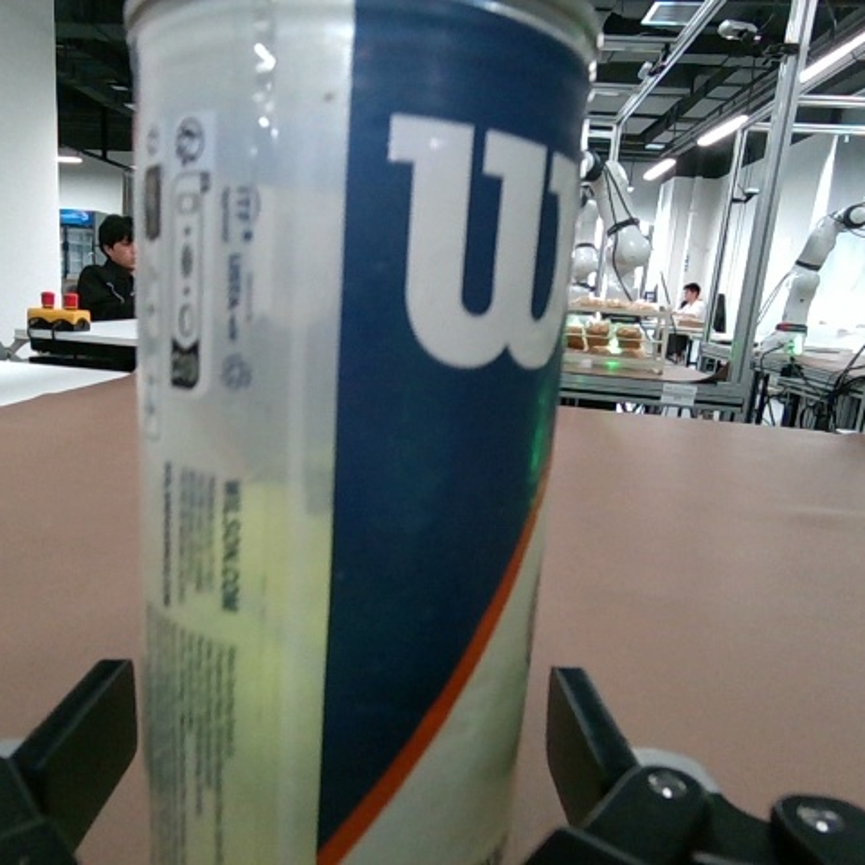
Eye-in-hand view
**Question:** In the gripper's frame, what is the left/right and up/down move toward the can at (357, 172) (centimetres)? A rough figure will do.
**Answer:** That's 1 cm right and 10 cm up.

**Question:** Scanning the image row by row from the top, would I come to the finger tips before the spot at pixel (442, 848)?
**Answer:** Yes.

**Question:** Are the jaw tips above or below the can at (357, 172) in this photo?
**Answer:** The jaw tips appear below the can at (357, 172) in the photo.

